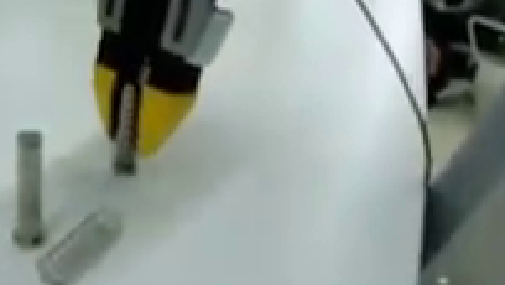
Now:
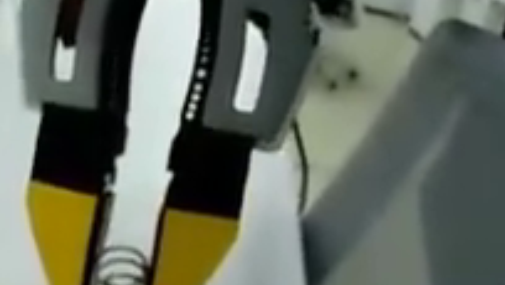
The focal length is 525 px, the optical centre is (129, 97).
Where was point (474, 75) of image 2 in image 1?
out of view
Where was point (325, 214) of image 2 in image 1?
[448, 187]
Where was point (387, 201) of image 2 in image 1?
[502, 172]
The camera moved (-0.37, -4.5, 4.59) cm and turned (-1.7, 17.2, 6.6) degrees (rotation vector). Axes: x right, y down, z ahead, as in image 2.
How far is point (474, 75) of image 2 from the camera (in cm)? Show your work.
Same point in image 1: out of view, so can't triangulate
Estimated depth ≈ 23.6 cm
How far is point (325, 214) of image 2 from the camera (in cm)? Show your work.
Same point in image 1: (448, 187)
Lens distortion: too large to triangulate
Estimated depth ≈ 33.6 cm
